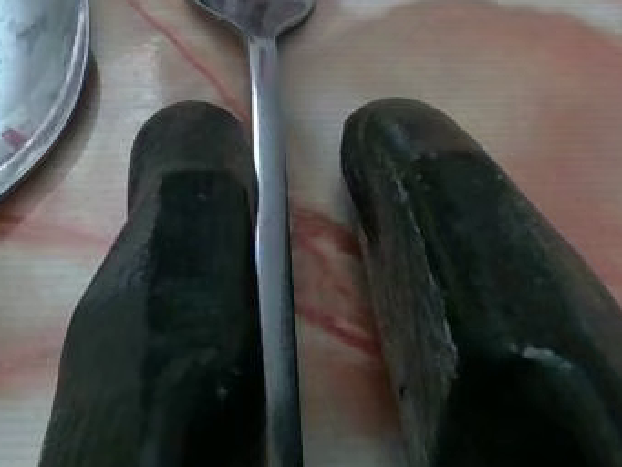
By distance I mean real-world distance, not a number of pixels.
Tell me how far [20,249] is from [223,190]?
3.2cm

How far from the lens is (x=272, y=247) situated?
10.1 cm

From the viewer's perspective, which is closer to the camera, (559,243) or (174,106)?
(559,243)

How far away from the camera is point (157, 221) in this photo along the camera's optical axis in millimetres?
80

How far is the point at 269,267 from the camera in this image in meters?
0.099

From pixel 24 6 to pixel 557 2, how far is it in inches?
3.58

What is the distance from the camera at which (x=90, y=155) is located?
0.333 feet

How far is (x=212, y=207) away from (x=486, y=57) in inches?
2.47

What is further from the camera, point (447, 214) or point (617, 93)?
point (617, 93)

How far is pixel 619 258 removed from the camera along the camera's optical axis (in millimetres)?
110

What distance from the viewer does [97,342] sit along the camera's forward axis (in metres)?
0.068

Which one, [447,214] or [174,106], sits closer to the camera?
[447,214]

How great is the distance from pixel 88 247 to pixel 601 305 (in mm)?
62

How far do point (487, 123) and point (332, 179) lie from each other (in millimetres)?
25

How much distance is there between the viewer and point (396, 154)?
0.088 metres

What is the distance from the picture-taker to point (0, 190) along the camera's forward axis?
9.5 cm

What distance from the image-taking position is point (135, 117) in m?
0.104

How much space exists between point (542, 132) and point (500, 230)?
0.169 ft

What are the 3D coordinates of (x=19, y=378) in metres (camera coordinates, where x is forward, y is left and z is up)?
(0.089, 0.036, -0.018)

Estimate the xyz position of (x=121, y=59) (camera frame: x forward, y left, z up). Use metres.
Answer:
(0.108, 0.029, 0.027)

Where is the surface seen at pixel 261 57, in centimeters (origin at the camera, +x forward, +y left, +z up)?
(11.5, 0.8, 2.8)
